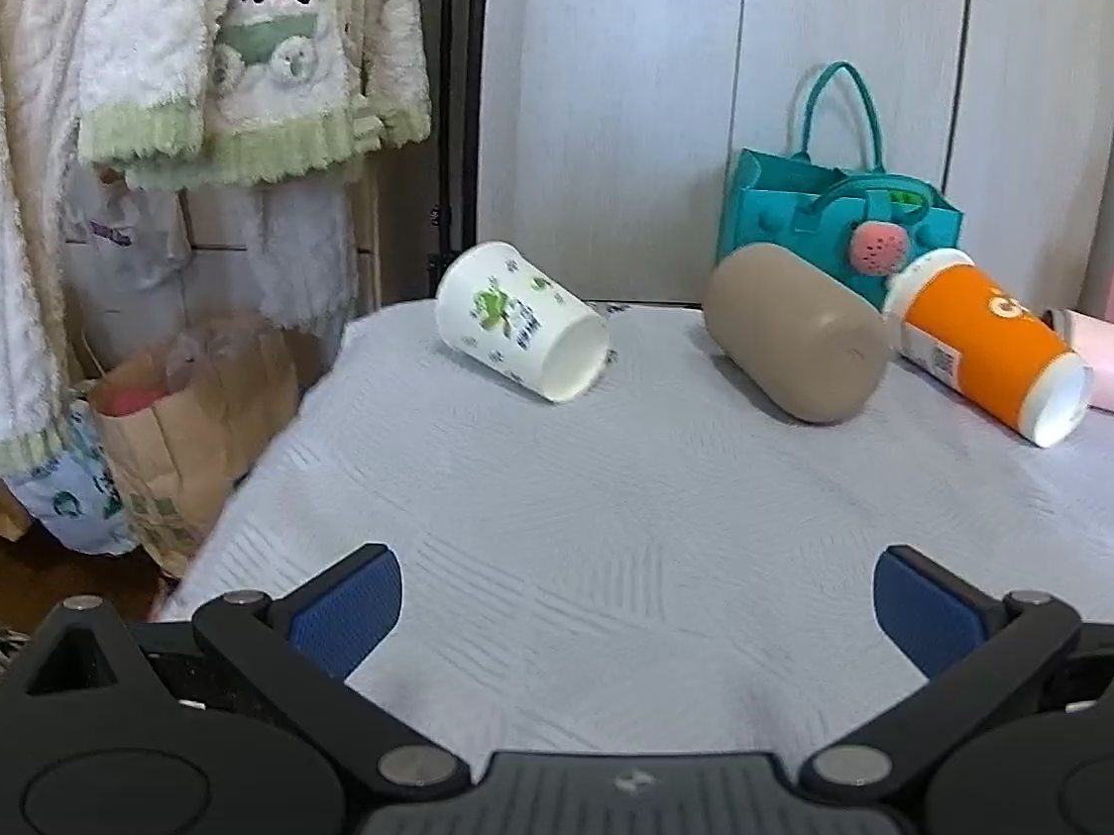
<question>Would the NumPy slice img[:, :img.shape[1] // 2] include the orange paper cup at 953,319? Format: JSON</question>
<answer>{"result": "no"}</answer>
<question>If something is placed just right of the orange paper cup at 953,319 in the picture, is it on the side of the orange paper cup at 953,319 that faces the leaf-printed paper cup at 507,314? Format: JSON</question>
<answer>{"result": "no"}</answer>
